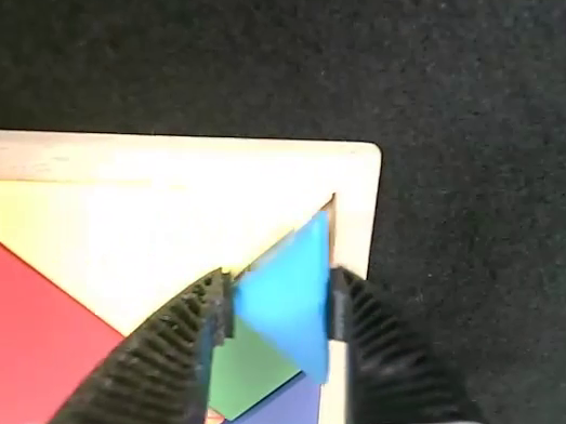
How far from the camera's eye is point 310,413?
16.1 centimetres

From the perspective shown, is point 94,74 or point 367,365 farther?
point 94,74

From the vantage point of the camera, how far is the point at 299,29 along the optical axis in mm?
116

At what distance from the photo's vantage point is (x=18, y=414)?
153 millimetres

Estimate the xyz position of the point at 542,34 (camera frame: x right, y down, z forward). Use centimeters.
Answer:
(6.5, -4.4, 12.3)

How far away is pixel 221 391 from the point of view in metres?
0.15

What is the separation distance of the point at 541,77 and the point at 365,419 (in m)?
0.10

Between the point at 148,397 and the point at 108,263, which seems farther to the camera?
the point at 108,263

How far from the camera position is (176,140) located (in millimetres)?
124

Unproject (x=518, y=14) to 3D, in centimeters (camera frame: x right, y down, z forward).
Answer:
(5.8, -4.8, 12.1)

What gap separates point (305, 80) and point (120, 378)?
0.256ft

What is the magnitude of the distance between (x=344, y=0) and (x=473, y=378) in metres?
0.13

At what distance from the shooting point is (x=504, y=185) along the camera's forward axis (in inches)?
5.46

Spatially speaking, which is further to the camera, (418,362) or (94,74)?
(94,74)

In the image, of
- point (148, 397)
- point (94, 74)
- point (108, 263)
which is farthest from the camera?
point (108, 263)

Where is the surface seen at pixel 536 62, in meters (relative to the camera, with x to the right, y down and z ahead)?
(0.065, -0.038, 0.126)

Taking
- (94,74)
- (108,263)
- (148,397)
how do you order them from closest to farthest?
(148,397) < (94,74) < (108,263)

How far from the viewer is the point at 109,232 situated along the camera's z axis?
0.437 feet

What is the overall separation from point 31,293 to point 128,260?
28 millimetres

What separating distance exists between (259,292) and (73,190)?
5.5cm

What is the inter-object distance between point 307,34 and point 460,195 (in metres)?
0.06

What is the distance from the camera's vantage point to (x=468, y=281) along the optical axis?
0.495ft

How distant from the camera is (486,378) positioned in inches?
6.54
